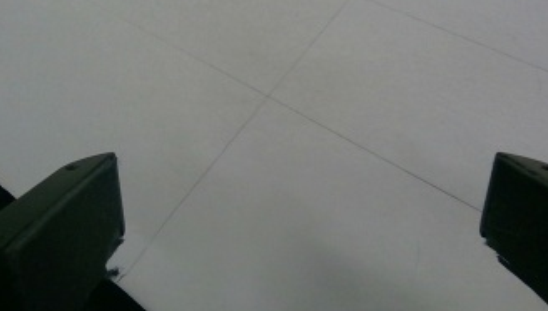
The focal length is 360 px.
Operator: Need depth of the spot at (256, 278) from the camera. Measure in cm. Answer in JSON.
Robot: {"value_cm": 15}
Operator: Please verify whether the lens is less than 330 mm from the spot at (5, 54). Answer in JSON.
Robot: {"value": true}
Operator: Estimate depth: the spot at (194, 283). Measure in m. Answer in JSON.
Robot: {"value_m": 0.15}
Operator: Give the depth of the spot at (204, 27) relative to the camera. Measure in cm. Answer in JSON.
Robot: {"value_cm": 21}
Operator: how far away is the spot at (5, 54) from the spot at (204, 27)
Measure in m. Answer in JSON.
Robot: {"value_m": 0.12}
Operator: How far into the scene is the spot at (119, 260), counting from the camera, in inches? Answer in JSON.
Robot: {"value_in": 6}
